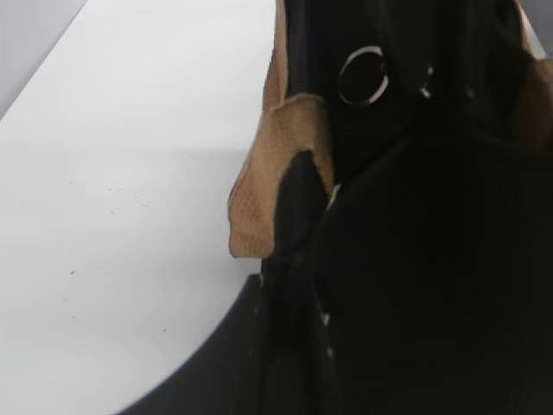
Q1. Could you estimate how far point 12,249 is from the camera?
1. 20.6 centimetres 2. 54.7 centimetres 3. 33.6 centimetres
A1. 3. 33.6 centimetres

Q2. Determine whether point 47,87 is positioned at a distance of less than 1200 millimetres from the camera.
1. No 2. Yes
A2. 2. Yes

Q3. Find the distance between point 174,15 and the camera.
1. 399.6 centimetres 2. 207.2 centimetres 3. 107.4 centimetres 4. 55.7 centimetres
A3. 4. 55.7 centimetres

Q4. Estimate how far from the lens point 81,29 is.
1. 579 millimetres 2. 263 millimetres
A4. 1. 579 millimetres

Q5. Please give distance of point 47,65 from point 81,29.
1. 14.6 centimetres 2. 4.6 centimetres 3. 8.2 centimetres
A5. 3. 8.2 centimetres

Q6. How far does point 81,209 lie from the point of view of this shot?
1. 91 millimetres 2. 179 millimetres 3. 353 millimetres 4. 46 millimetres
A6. 3. 353 millimetres

